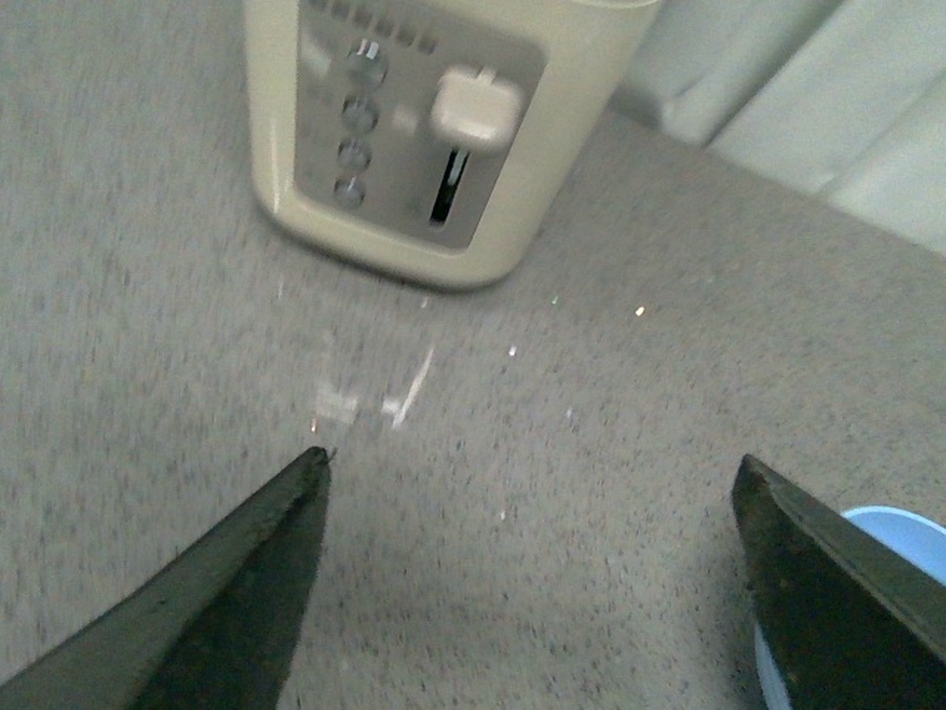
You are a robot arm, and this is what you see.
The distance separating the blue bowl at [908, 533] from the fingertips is 10.7 in.
